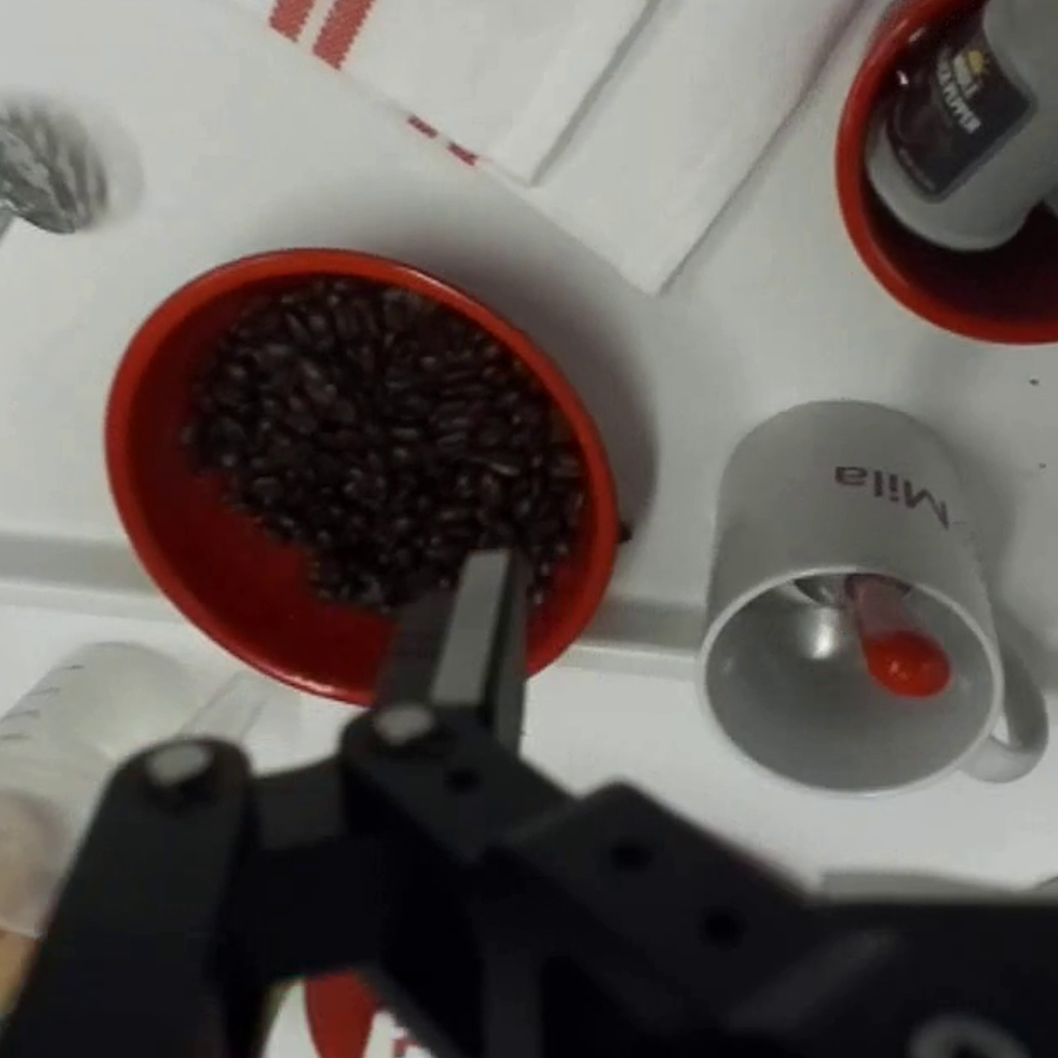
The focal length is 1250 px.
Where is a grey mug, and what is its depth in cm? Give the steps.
Location: (843, 505)
Edges: (848, 401), (881, 790)
Span in pixels = √((881 - 848)² + (790 - 401)²) = 390 px
True span ≈ 11.9 cm
Depth = focal length × true span / span in pixels = 1250 × 11.9 / 390 = 38.1 cm
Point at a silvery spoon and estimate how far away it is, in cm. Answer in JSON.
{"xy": [14, 166], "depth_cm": 40.4}
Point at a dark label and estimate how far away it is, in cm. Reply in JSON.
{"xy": [961, 111], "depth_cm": 26.6}
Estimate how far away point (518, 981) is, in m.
0.10
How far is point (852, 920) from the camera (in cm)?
8.6
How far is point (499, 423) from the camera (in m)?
0.40
